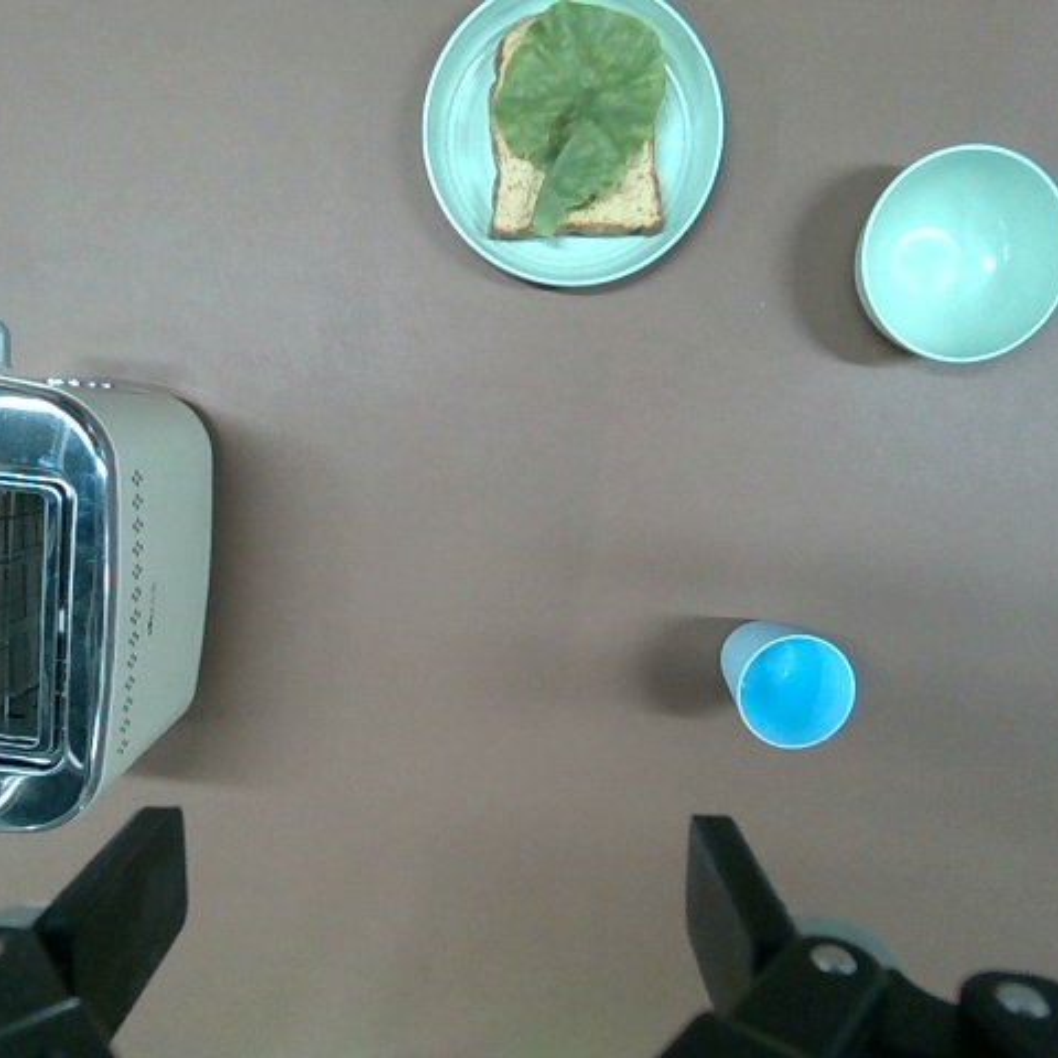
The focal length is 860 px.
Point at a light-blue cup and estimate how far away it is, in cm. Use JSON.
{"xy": [790, 682], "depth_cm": 60.9}
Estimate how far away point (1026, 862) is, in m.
0.659
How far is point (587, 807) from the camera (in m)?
0.656
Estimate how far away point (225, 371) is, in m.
0.610
